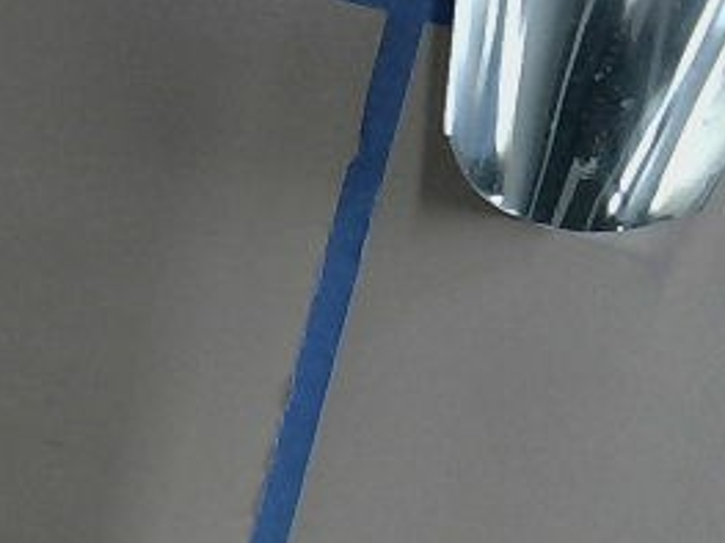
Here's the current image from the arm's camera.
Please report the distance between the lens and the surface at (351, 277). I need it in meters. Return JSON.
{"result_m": 0.342}
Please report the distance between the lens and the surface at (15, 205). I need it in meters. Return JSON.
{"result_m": 0.337}
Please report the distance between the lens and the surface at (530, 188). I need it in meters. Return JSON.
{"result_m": 0.334}
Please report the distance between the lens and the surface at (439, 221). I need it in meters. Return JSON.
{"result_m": 0.343}
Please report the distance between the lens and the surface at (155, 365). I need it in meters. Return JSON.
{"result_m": 0.338}
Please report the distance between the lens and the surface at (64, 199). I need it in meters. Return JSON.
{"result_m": 0.338}
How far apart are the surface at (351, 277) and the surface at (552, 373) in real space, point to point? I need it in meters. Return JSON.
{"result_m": 0.060}
